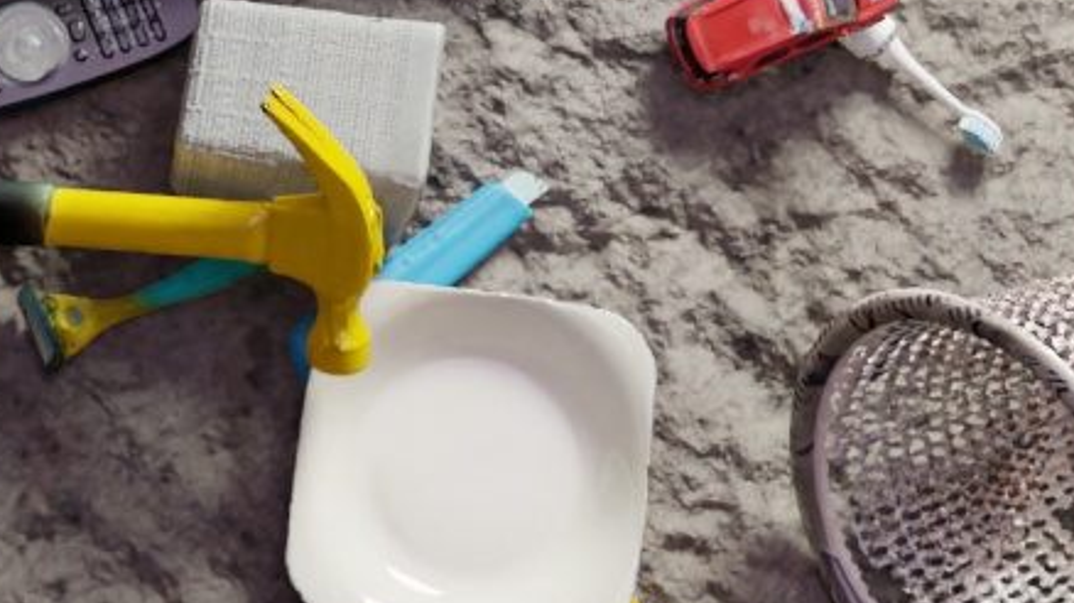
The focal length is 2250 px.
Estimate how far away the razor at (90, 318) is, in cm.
105.1
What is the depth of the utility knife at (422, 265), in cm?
108.6
